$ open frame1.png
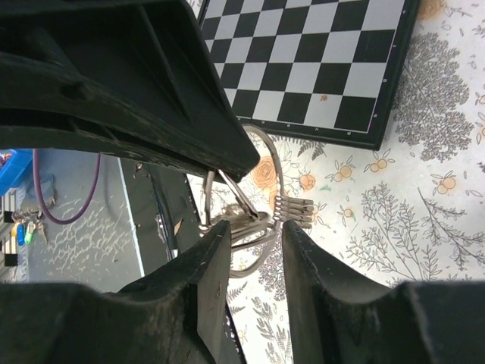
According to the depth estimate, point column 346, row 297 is 2.5 inches from the camera.
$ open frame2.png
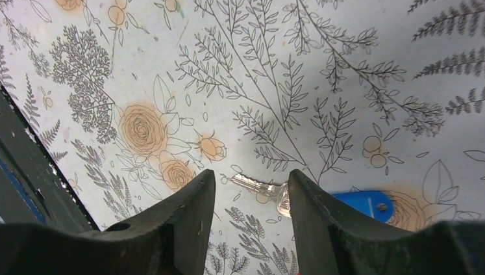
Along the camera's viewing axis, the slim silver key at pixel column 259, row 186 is 7.3 inches out.
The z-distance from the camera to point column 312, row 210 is 3.6 inches.
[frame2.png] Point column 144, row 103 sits 7.8 inches from the camera.
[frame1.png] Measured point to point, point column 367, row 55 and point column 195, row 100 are 9.8 inches apart.
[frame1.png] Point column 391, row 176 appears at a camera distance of 12.1 inches.
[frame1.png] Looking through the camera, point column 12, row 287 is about 1.4 inches away.
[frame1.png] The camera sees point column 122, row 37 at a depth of 5.2 inches.
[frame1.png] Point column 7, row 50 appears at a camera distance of 4.0 inches.
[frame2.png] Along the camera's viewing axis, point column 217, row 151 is 7.4 inches out.
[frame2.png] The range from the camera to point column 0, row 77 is 9.5 inches.
